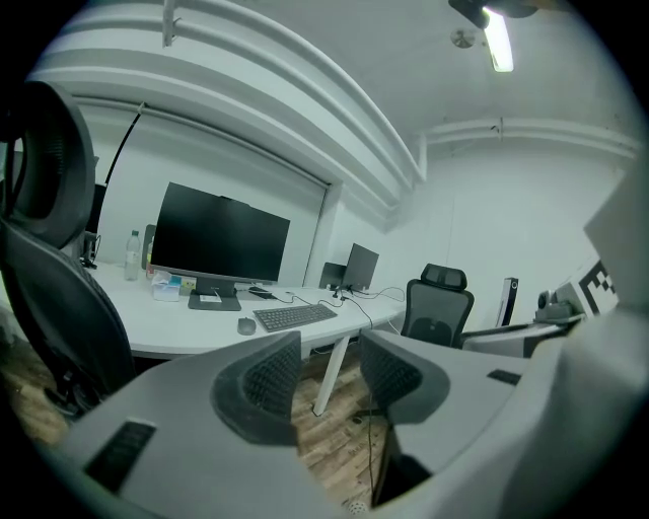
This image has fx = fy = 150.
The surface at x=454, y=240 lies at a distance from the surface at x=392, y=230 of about 79 cm.
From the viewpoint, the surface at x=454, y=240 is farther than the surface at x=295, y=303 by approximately 61 cm.
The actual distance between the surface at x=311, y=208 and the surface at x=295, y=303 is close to 95 cm.
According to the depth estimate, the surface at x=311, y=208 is 143 cm from the camera.
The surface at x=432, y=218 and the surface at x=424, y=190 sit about 43 cm from each other.
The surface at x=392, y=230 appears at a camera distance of 198 cm.
